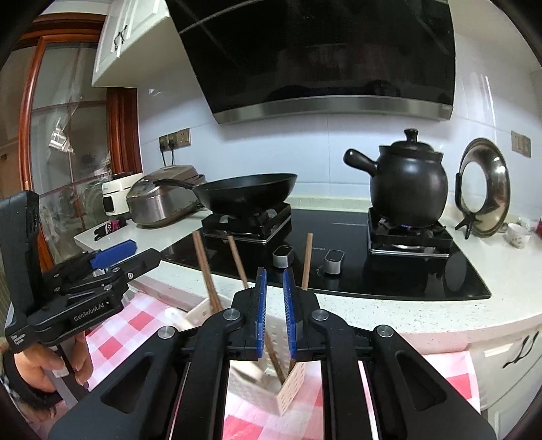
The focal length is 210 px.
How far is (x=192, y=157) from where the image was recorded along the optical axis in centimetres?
98.2

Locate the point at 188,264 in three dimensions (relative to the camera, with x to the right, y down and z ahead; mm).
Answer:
(-197, 95, 459)

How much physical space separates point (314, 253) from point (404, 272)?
0.678 feet

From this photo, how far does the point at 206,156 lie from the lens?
95.0 centimetres

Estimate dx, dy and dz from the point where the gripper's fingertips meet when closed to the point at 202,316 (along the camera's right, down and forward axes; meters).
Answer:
(-0.098, 0.091, 0.127)

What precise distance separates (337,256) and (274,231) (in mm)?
239

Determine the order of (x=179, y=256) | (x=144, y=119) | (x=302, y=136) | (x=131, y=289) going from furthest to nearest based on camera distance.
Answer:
1. (x=144, y=119)
2. (x=302, y=136)
3. (x=131, y=289)
4. (x=179, y=256)

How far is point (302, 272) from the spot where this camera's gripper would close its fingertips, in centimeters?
28.3

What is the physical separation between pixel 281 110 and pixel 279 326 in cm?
68.8

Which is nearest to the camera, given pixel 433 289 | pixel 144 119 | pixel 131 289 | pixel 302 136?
pixel 433 289

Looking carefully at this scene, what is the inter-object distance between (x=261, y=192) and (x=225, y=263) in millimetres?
182

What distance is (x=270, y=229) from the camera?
0.555 m

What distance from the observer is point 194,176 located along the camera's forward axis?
2.823ft

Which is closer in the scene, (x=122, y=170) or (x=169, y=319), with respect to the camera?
(x=169, y=319)

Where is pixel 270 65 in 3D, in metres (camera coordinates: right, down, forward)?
(-0.006, -0.511, 0.534)

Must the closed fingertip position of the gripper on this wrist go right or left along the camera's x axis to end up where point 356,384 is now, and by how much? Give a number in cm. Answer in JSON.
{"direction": "right", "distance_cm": 2.3}

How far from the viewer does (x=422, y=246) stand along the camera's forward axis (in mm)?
388

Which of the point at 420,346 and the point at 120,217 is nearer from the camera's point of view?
the point at 420,346

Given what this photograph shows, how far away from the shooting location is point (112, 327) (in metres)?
0.357

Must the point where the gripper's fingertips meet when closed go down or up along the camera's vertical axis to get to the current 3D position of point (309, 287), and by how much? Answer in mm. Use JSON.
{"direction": "down", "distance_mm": 76}

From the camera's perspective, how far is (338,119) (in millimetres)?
686

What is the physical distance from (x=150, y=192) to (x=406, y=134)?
0.828 m

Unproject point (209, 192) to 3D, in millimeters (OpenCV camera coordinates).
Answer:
(-150, -76, 481)

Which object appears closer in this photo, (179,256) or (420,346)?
(420,346)

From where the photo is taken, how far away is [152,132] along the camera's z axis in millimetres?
1037

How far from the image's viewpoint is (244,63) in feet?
1.780

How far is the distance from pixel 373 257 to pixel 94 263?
0.486 metres
